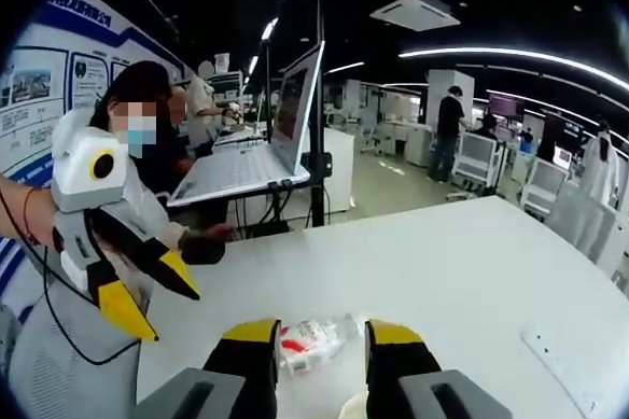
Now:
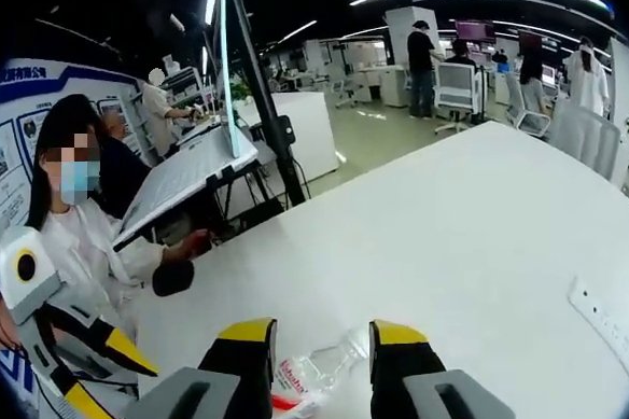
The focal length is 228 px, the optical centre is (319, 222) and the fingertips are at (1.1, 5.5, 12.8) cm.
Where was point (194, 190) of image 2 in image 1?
[256, 187]
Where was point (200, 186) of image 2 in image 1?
[262, 187]
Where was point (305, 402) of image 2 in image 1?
[314, 349]
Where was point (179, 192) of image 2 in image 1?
[242, 185]
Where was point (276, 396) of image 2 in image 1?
[290, 340]
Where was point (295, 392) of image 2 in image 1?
[309, 339]
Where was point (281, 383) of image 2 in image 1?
[299, 330]
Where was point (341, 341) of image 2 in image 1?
[344, 319]
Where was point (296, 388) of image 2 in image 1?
[311, 336]
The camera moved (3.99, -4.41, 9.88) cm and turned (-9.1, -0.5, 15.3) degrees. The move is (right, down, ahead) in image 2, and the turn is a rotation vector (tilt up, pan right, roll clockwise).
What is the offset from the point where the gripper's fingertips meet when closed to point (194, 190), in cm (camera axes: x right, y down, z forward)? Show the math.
In image 1: (256, 187)
Lens distortion: too large to triangulate
Depth ≈ 26.6 cm
Right of the camera ≈ -16.5 cm
Down from the camera ≈ -4.3 cm
From the fingertips = (right, down, depth) - fingertips = (-16.5, -4.3, 26.6) - (1.1, 5.5, 12.8) = (-17.6, -9.8, 13.8) cm
Between the fingers? no
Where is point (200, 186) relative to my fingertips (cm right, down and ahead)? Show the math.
In image 1: (262, 187)
Lens distortion: too large to triangulate
Depth ≈ 26.7 cm
Right of the camera ≈ -15.5 cm
Down from the camera ≈ -4.7 cm
From the fingertips = (right, down, depth) - fingertips = (-15.5, -4.7, 26.7) - (1.1, 5.5, 12.8) = (-16.6, -10.2, 13.9) cm
Between the fingers? no
